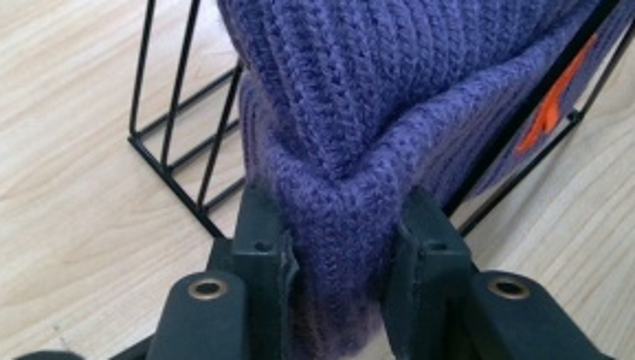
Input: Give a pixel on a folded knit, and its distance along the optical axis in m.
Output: column 341, row 242, 0.080 m
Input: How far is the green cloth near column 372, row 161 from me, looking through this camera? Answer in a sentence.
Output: This photo doesn't show any green cloth.
